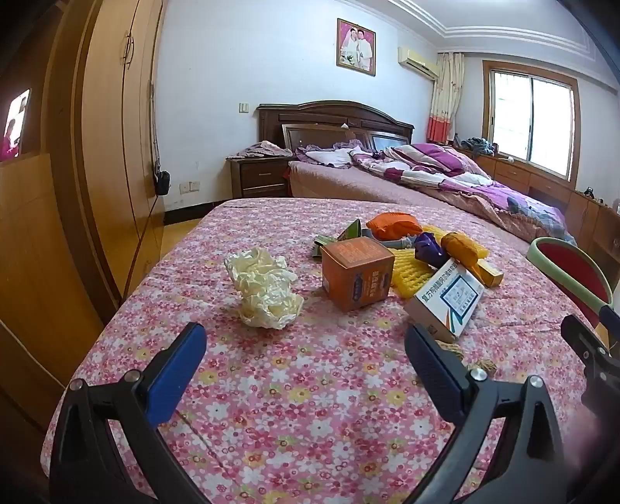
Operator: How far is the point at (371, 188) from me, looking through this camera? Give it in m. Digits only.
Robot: 1.176
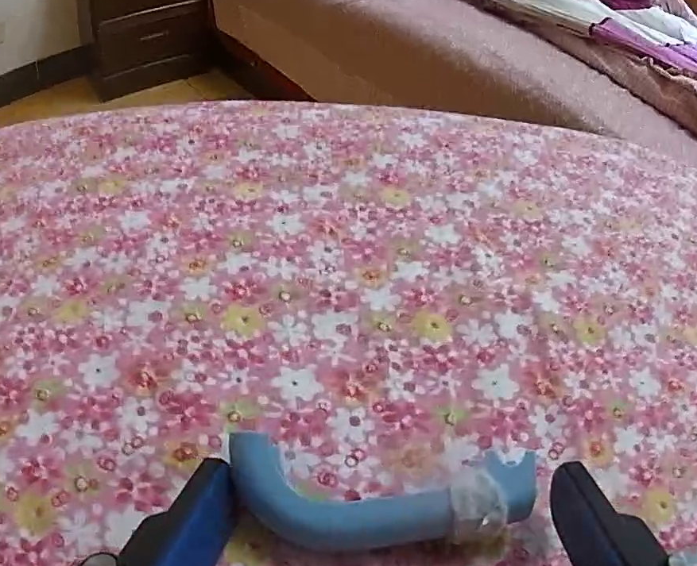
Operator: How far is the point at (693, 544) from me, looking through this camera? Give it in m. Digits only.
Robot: 0.106
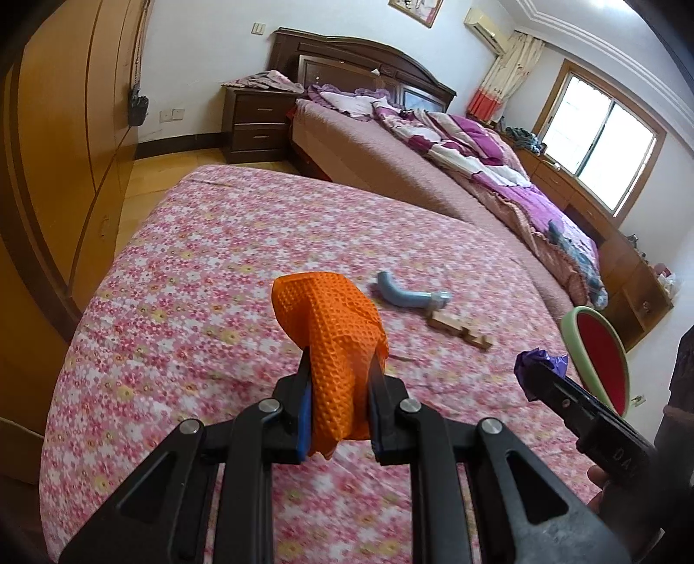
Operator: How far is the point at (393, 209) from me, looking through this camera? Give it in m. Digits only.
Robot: 0.376
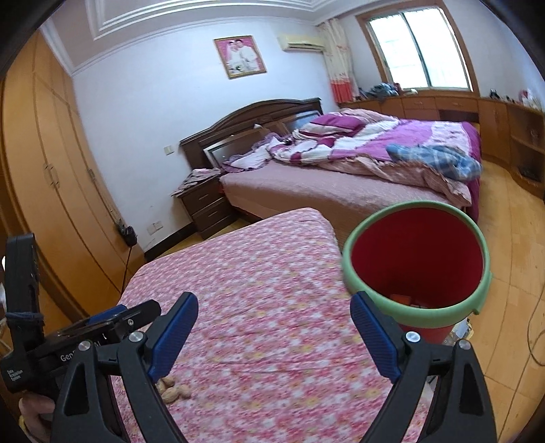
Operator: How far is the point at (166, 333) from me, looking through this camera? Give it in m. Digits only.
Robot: 0.074
